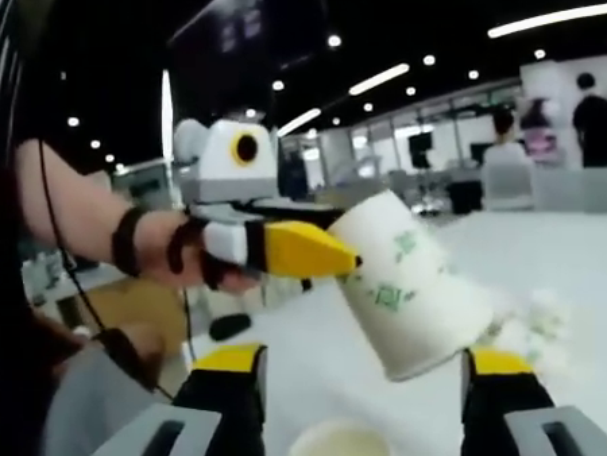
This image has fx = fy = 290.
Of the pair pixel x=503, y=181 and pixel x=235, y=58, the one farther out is pixel x=503, y=181.
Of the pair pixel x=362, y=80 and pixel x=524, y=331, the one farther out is pixel x=362, y=80.
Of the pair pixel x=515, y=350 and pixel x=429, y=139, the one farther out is pixel x=429, y=139.
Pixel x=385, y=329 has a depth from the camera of 131 mm.
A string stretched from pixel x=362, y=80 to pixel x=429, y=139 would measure 1665 mm.
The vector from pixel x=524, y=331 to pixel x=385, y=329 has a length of 231 mm.
